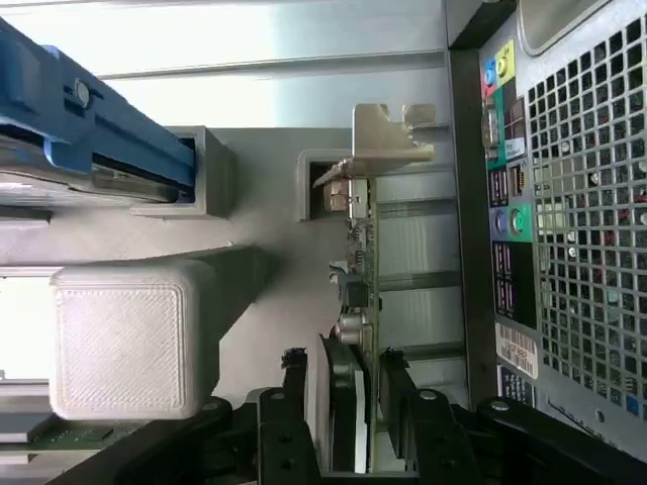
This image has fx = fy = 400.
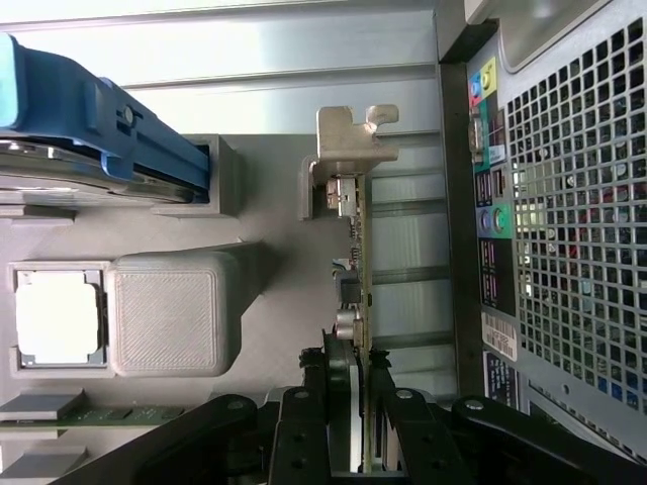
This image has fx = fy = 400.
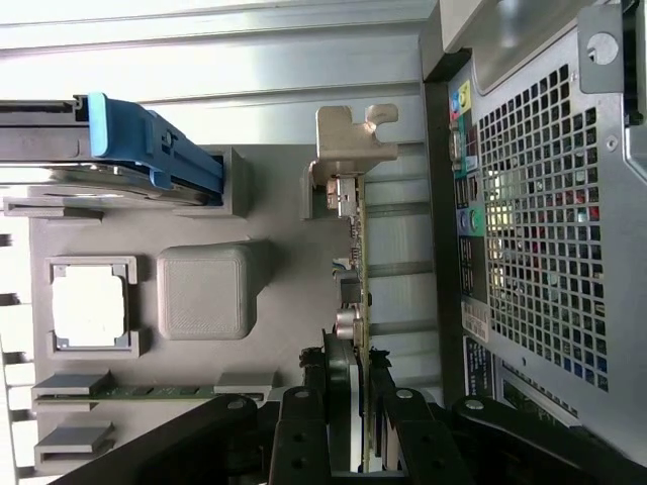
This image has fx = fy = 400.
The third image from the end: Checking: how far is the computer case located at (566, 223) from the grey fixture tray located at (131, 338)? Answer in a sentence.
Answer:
The direct distance between the computer case located at (566, 223) and the grey fixture tray located at (131, 338) works out to 14.1 centimetres.
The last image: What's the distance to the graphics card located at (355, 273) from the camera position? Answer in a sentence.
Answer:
Measured from the camera, the graphics card located at (355, 273) is 16.3 centimetres away.
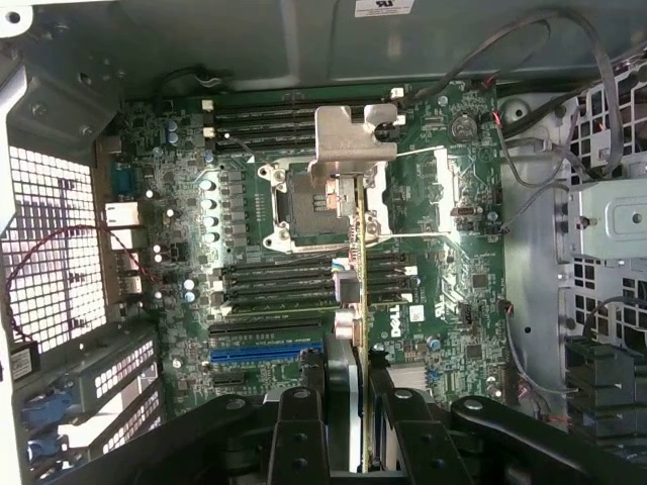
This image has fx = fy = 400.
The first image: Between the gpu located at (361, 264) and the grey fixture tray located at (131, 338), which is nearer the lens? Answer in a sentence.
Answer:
Between the grey fixture tray located at (131, 338) and the gpu located at (361, 264), the one that comes first in depth is the grey fixture tray.
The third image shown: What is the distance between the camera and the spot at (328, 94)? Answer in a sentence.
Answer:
The z-distance from the camera to the spot at (328, 94) is 26.1 centimetres.
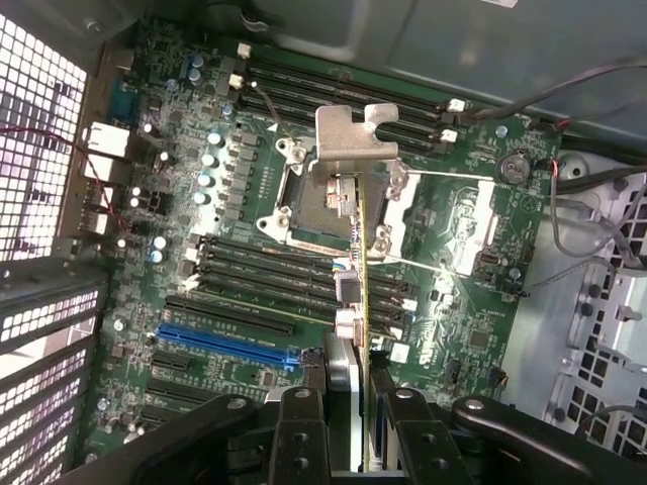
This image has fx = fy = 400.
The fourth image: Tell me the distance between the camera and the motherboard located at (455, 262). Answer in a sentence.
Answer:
The camera is separated from the motherboard located at (455, 262) by 32.3 centimetres.
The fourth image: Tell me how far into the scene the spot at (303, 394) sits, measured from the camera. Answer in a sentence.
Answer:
The range from the camera to the spot at (303, 394) is 10.9 centimetres.
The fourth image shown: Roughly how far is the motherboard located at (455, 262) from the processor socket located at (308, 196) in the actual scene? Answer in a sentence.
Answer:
Measured in 3D, the distance from the motherboard located at (455, 262) to the processor socket located at (308, 196) is 13.0 centimetres.
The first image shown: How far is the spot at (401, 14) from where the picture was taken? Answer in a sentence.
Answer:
The camera sees the spot at (401, 14) at a depth of 21.0 centimetres.
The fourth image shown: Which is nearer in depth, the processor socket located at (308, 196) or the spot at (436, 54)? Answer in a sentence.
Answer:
Comparing how far the processor socket located at (308, 196) and the spot at (436, 54) are from the camera, the nearer is the spot at (436, 54).
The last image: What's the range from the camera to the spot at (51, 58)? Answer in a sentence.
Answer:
The estimated depth of the spot at (51, 58) from the camera is 20.3 centimetres.
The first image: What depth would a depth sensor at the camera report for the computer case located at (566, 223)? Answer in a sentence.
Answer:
The camera's distance to the computer case located at (566, 223) comes out to 14.0 centimetres.
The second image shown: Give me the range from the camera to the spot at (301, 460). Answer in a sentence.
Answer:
The camera is separated from the spot at (301, 460) by 7.3 centimetres.
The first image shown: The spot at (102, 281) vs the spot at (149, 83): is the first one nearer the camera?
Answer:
yes
